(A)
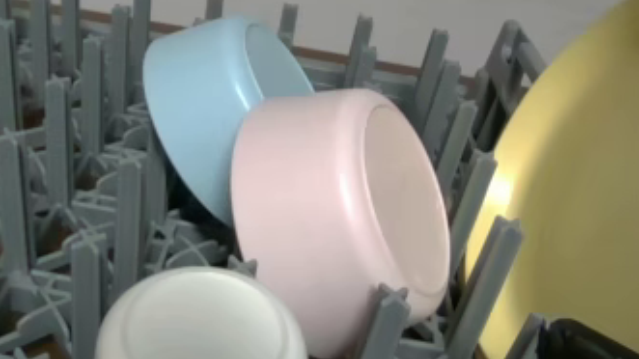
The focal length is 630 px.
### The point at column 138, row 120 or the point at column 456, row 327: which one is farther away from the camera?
the point at column 138, row 120

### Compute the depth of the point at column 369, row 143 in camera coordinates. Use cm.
26.0 cm

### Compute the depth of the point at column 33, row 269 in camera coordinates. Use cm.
29.4 cm

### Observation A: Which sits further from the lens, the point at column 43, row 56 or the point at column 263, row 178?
the point at column 43, row 56

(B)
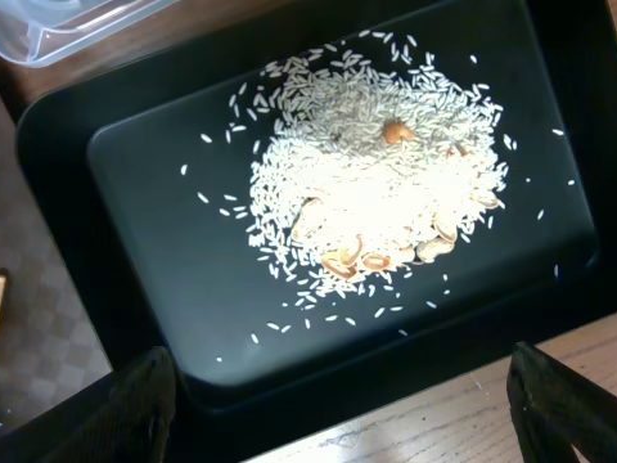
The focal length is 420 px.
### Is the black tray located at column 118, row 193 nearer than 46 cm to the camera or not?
yes

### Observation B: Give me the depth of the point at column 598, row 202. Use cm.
22.2 cm

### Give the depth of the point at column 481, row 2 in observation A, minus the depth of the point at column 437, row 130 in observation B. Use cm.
36.5 cm

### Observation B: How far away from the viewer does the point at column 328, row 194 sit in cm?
22.3 cm

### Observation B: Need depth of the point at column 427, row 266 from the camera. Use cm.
22.9 cm

